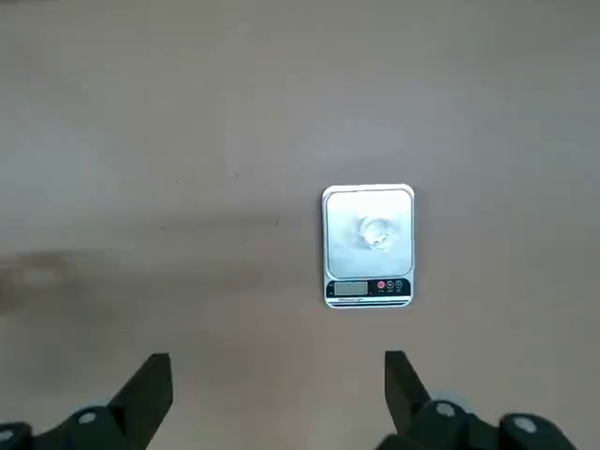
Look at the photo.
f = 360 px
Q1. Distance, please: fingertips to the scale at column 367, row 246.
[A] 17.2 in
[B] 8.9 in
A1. A

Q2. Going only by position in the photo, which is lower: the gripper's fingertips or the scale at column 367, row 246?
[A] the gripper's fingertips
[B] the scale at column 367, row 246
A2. A

